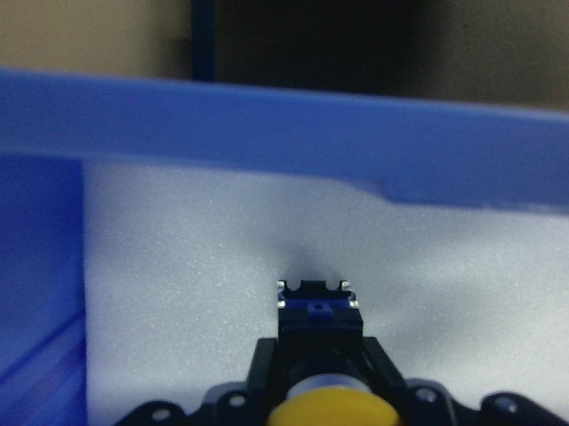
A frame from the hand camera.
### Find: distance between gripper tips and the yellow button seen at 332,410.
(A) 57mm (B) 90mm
A

